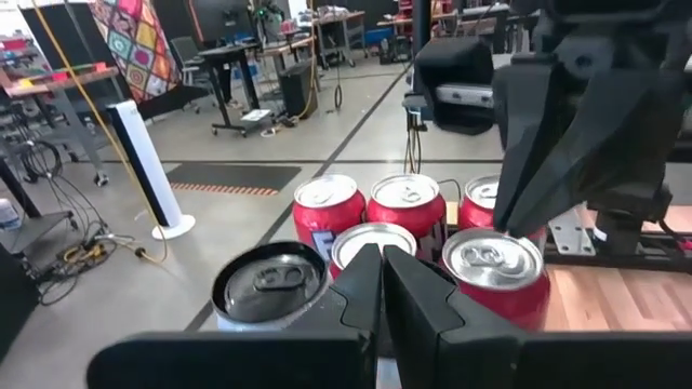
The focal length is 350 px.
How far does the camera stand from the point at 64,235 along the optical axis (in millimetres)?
2589

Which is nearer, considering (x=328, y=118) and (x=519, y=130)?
(x=519, y=130)

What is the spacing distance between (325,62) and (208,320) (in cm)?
472.1

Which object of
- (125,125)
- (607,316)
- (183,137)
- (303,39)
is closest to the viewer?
(607,316)

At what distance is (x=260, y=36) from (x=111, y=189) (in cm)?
228.4

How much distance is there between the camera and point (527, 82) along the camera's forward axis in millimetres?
162

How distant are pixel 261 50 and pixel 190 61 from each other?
1.028 metres

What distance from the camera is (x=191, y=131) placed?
14.655 feet

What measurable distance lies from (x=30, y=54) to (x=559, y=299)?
5.492 metres

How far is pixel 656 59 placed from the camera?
0.484 feet

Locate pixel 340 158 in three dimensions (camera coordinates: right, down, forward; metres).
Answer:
(-0.081, -0.353, 3.132)

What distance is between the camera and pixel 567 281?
51.7cm

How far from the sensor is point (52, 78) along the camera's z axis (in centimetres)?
305.5

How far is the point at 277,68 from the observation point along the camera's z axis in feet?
13.972

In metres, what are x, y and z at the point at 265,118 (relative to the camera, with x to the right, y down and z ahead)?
(-0.988, -0.939, 4.133)

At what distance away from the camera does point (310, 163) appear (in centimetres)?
312.5

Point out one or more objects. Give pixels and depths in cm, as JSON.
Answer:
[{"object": "bare concrete floor", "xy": [249, 141], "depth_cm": 386.9}, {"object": "white tower fan", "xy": [146, 168], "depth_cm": 220.4}]

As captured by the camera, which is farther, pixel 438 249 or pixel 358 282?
pixel 438 249
